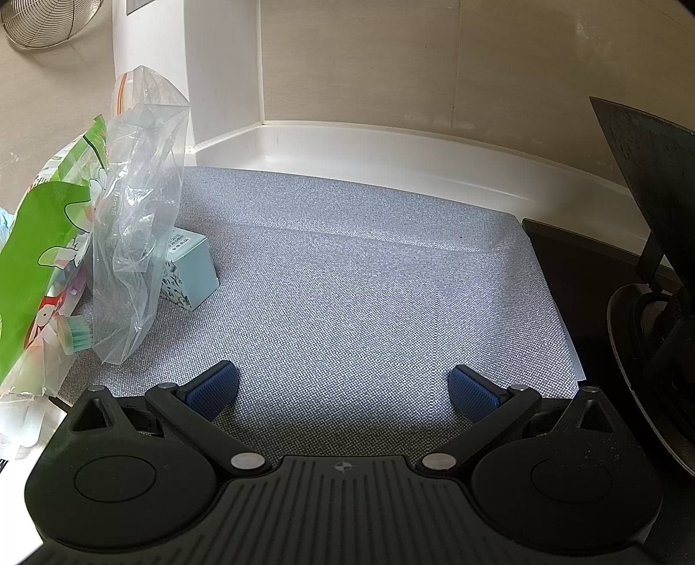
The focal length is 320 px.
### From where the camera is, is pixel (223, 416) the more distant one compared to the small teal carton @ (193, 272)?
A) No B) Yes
A) No

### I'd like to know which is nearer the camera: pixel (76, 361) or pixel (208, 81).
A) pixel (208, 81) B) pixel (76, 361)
B) pixel (76, 361)

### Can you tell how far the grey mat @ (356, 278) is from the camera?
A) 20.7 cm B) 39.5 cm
A) 20.7 cm

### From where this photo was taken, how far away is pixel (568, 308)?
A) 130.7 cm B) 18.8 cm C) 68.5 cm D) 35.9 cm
B) 18.8 cm

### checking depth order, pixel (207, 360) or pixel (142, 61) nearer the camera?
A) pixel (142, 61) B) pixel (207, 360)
B) pixel (207, 360)

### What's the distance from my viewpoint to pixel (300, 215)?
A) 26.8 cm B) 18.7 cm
A) 26.8 cm

